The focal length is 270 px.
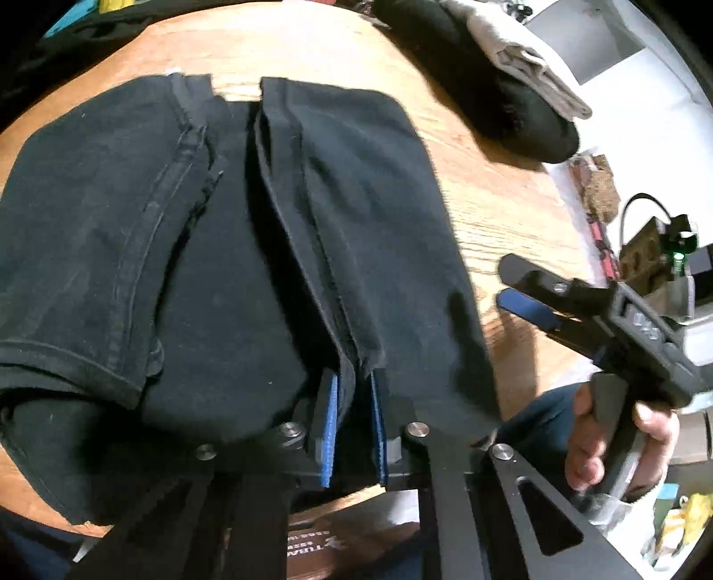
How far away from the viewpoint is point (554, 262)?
11.26 inches

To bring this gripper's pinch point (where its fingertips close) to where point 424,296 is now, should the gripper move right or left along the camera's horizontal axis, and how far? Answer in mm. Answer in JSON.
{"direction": "right", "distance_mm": 44}

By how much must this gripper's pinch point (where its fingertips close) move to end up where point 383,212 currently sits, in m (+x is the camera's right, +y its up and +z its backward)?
(0.019, 0.091, -0.029)

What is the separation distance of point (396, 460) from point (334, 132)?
0.579ft

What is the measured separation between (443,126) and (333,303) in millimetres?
249

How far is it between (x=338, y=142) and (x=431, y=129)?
138 millimetres

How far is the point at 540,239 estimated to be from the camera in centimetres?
27.8

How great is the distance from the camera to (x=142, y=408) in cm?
8.9

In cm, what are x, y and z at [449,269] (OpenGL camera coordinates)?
(6.5, 2.3, -17.3)

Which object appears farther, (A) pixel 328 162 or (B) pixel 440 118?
(B) pixel 440 118

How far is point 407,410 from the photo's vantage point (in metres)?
0.086

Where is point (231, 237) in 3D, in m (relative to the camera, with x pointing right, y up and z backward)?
(-0.061, 0.034, -0.125)

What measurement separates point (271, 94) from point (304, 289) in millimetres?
131

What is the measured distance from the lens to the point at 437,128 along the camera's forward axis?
0.764 ft

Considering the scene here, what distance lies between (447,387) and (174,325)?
6.24 inches

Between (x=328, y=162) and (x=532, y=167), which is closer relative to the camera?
(x=328, y=162)

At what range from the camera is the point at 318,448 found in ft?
0.217

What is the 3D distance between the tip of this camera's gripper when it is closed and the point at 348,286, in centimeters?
4.4

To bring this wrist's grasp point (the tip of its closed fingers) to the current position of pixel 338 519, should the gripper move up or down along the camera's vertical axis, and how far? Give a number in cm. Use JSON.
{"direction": "down", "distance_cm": 8.1}

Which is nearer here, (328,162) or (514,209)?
(328,162)

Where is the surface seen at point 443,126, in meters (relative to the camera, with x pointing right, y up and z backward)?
(0.099, 0.195, -0.241)

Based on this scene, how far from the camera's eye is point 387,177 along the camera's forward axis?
16.5 cm

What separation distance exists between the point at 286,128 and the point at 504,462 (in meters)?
0.180

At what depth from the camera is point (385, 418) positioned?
80 mm

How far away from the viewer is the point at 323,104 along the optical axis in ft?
0.490

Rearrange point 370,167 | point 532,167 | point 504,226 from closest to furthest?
point 370,167, point 504,226, point 532,167

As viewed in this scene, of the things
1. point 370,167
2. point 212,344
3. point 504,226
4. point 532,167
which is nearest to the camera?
point 212,344
